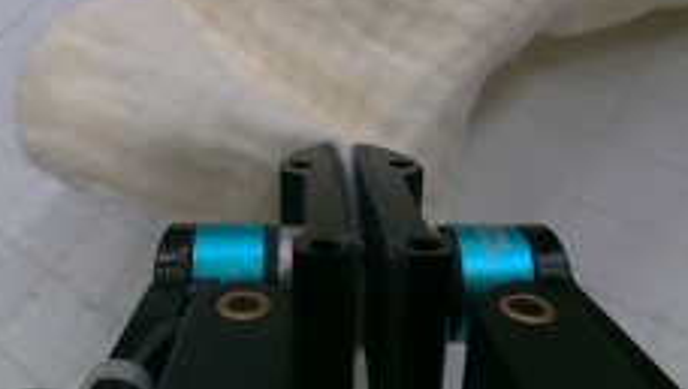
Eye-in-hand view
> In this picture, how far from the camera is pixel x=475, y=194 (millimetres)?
about 156 mm
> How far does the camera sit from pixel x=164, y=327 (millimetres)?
about 75 mm
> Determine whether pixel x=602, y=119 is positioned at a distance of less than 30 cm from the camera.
yep
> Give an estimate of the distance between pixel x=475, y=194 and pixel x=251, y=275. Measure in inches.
about 3.4 in
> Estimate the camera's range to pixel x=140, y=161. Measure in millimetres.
about 119 mm
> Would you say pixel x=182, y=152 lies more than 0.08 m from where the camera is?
yep
